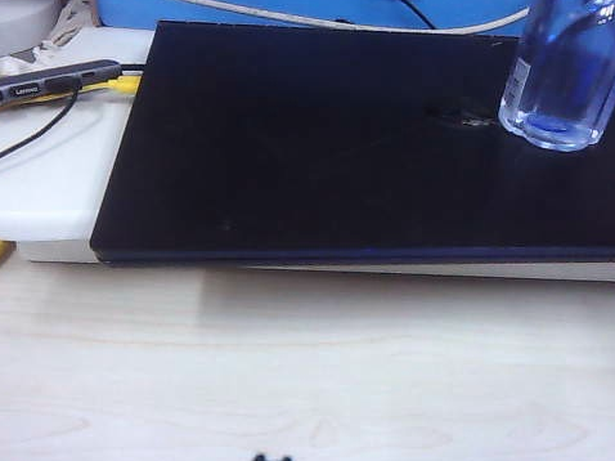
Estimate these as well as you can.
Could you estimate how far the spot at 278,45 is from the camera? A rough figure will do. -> 406 mm
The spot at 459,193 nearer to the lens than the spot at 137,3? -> Yes
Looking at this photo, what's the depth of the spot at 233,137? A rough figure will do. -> 297 mm
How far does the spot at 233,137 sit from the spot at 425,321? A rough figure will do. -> 133 mm
